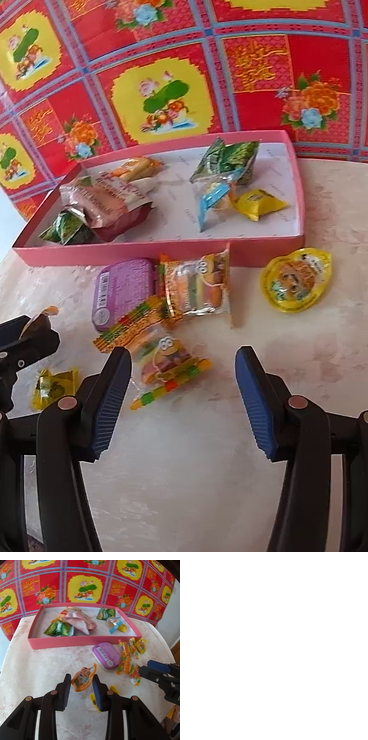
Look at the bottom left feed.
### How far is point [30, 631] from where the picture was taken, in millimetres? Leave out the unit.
144

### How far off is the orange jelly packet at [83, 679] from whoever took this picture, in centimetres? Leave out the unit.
10.8

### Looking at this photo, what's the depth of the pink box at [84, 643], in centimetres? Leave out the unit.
17.6

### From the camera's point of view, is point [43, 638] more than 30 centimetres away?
no

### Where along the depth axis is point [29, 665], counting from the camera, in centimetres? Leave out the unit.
12.9

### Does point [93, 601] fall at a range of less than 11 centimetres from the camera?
no

